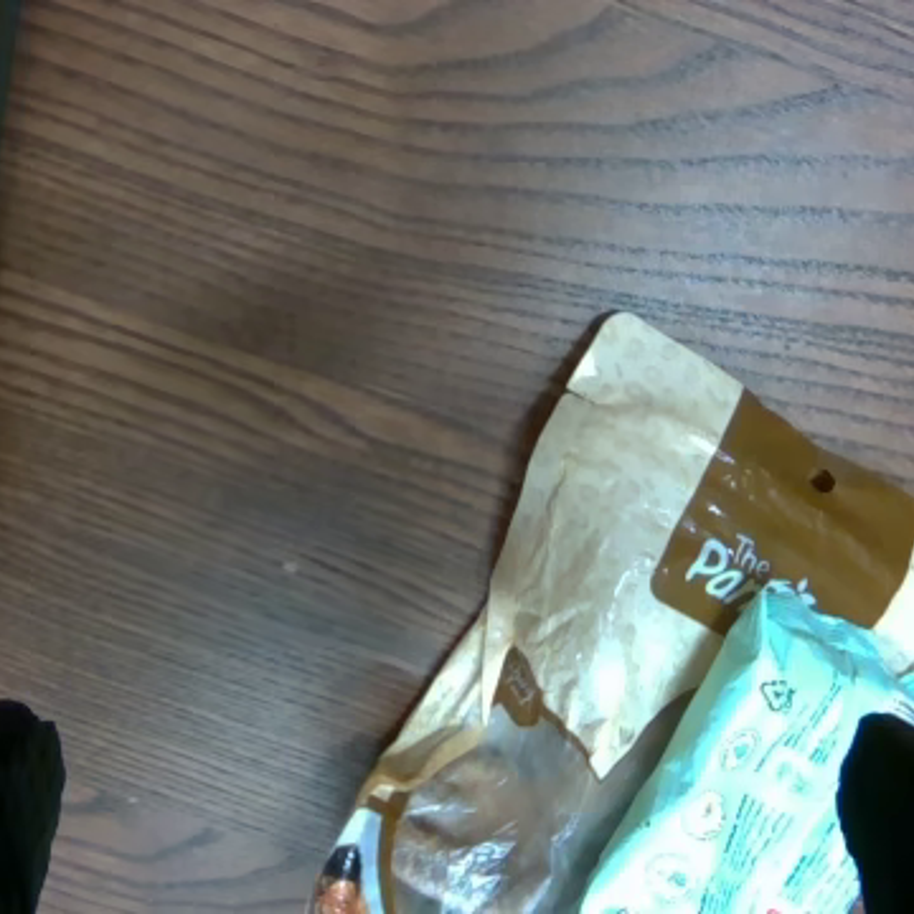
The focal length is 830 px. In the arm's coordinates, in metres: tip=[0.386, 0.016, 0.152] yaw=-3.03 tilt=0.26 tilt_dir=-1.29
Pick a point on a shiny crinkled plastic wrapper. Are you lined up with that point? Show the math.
Shiny crinkled plastic wrapper: at (686, 506)
Spot straight below the gripper: (459, 470)
Offset right in the picture ≈ 0.061 m
Offset up in the picture ≈ -0.003 m
Picture right, in the arm's axes = (cos(yaw), sin(yaw)) = (cos(-3.03), sin(-3.03)) = (-0.994, -0.111)
Picture up, in the arm's axes = (-sin(yaw), cos(yaw)) = (0.111, -0.994)
Move = offset right * picture right + offset up * picture up = 0.061 * (-0.994, -0.111) + (-0.003) * (0.111, -0.994) = (-0.061, -0.004) m
Goal = tip + move = (0.386, 0.016) + (-0.061, -0.004) = (0.325, 0.012) m
Length of the move = sqrt((-0.061)^2 + (-0.004)^2) = 0.061 m
Lined up (within 0.02 m)? 0.061 >= 0.02, so no
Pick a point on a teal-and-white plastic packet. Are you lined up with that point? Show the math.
Teal-and-white plastic packet: at (727, 839)
Spot straight below the gripper: (459, 470)
Offset right in the picture ≈ 0.072 m
Offset up in the picture ≈ -0.086 m
Picture right, in the arm's axes = (cos(yaw), sin(yaw)) = (cos(-3.03), sin(-3.03)) = (-0.994, -0.111)
Picture up, in the arm's axes = (-sin(yaw), cos(yaw)) = (0.111, -0.994)
Move = offset right * picture right + offset up * picture up = 0.072 * (-0.994, -0.111) + (-0.086) * (0.111, -0.994) = (-0.081, 0.077) m
Goal = tip + move = (0.386, 0.016) + (-0.081, 0.077) = (0.305, 0.093) m
Length of the move = sqrt((-0.081)^2 + 0.077^2) = 0.112 m
Lined up (within 0.02 m)? 0.112 >= 0.02, so no
